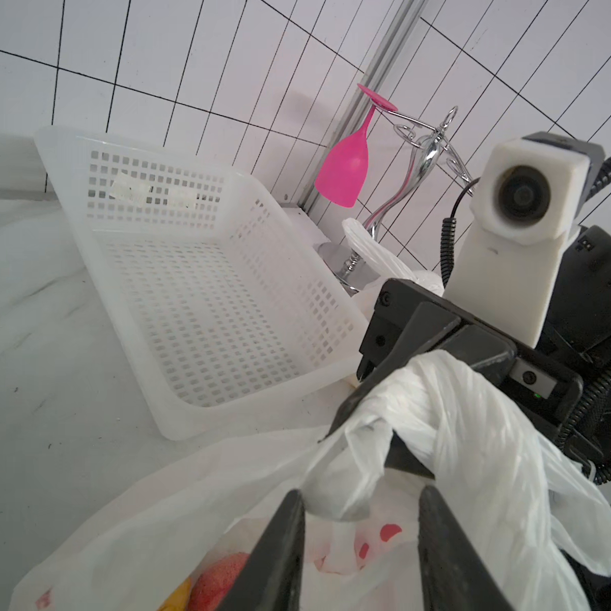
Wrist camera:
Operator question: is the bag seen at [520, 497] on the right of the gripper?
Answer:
Yep.
